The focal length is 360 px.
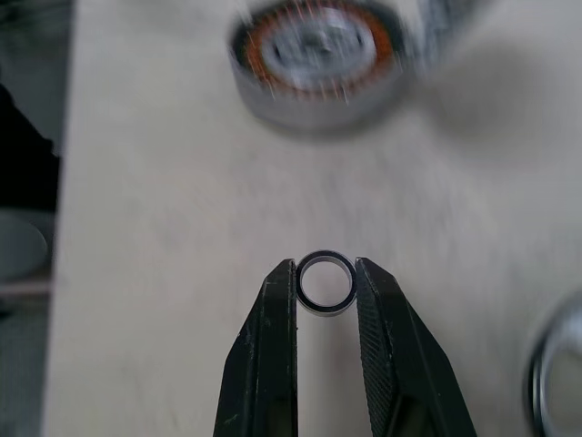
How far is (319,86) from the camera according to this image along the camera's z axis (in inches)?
7.47

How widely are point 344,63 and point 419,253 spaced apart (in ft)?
0.36

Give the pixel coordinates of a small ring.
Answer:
(326, 282)

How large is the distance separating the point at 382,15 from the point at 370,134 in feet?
0.23

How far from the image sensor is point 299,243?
177mm

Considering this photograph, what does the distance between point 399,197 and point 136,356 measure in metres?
0.15

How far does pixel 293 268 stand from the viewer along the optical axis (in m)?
0.10

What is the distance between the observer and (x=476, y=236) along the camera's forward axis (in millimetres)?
172

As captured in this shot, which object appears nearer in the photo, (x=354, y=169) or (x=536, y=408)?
(x=536, y=408)

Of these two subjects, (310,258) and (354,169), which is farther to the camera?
(354,169)

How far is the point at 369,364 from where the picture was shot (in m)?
0.08

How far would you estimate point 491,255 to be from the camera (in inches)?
6.58

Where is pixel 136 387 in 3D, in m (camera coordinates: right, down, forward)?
(-0.063, 0.071, 0.150)

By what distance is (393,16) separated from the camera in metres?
0.21

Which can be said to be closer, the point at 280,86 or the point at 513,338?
the point at 513,338

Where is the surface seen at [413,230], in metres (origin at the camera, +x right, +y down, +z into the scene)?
(0.062, 0.006, 0.176)

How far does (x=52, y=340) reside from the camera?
0.16m

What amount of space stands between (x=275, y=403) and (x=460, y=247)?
0.458ft
